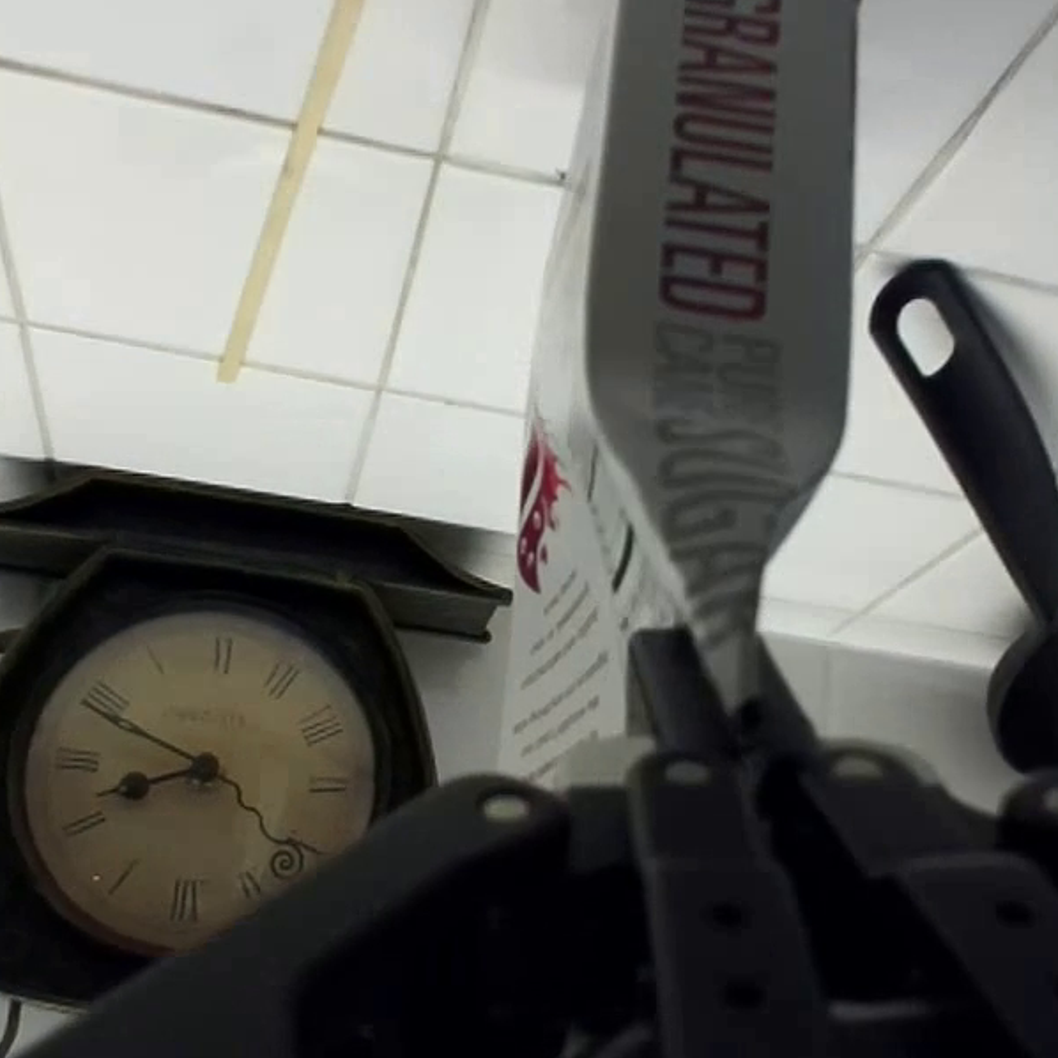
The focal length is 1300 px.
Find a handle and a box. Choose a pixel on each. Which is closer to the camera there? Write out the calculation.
Handle: pixel (965, 398), depth ≈ 35.0 cm
Box: pixel (690, 367), depth ≈ 17.4 cm
Comparison: 17.4 < 35.0
Closer to the camera: box
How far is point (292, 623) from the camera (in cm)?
46.5
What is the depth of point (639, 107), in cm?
19.1
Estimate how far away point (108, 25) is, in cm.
28.2
